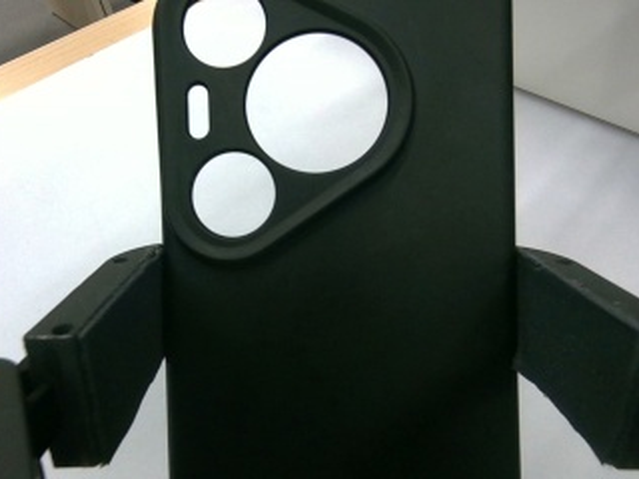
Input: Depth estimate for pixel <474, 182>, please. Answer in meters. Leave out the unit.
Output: 0.085
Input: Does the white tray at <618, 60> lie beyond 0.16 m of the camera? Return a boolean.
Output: True
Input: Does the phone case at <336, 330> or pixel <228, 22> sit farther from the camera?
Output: pixel <228, 22>
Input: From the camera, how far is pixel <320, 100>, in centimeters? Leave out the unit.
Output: 31.2
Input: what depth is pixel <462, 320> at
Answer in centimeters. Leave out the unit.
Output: 8.7
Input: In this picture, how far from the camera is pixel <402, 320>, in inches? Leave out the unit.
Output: 3.4
